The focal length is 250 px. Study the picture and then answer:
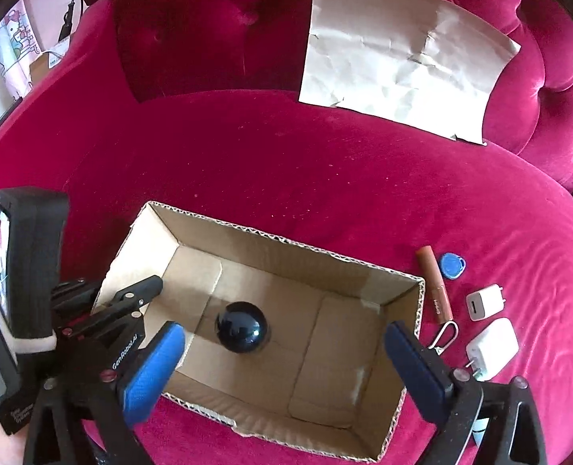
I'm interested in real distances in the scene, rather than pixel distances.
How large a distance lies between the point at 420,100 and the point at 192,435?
49.7 cm

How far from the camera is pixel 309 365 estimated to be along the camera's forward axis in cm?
16.9

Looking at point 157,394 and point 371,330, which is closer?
point 157,394

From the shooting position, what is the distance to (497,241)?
21.1 cm

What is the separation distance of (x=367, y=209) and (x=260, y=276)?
0.407ft

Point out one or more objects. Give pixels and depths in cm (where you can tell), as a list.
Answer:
- larger charger [492, 347]
- box [275, 263]: 18.3 cm
- blue tag [452, 266]: 19.9 cm
- carabiner [446, 335]: 17.4 cm
- pink sofa [331, 168]: 26.1 cm
- brown tube [434, 289]: 18.5 cm

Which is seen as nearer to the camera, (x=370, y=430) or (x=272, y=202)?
(x=370, y=430)

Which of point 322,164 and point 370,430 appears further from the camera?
point 322,164

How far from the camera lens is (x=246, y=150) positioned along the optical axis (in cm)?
28.0

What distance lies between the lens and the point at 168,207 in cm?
16.4

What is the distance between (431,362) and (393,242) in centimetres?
16.2

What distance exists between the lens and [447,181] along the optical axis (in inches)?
9.84

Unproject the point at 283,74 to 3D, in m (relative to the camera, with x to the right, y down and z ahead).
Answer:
(-0.005, -0.265, 0.346)

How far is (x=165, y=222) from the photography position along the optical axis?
0.19 m

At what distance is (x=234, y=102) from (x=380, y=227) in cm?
28.6

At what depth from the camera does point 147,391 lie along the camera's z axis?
6.4 cm

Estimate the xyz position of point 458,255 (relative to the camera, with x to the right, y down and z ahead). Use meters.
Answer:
(0.180, 0.021, 0.208)

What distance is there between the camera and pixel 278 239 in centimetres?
14.8
